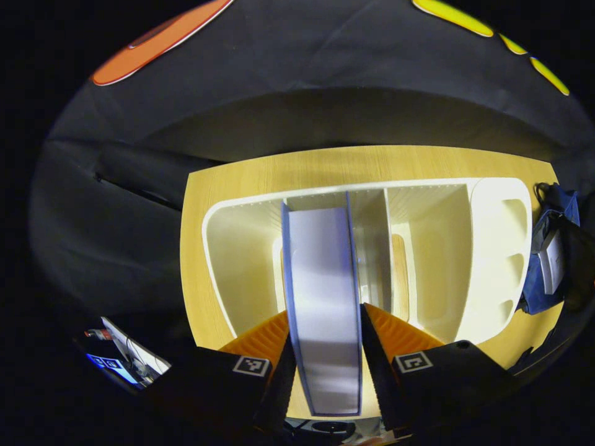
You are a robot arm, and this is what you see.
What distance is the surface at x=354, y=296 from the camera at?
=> 3.7 in
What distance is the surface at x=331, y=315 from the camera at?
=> 3.7 in
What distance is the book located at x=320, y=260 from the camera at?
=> 3.9 in
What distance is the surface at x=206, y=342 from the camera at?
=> 12.2 in
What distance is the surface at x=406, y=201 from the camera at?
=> 6.6 in
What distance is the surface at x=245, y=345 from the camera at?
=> 3.3 in
